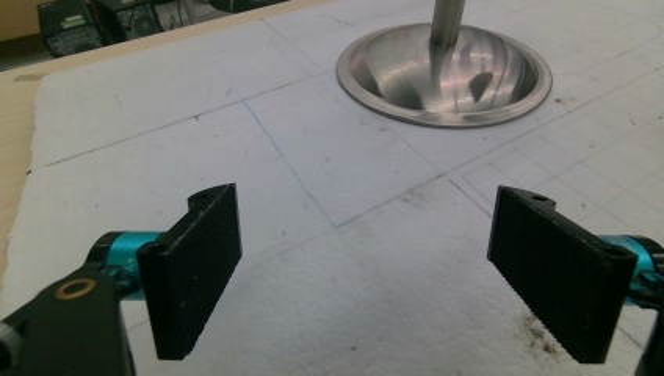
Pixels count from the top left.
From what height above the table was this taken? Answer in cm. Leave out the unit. 13.0
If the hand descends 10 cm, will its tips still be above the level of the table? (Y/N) N
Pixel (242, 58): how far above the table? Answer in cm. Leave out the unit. 0.0
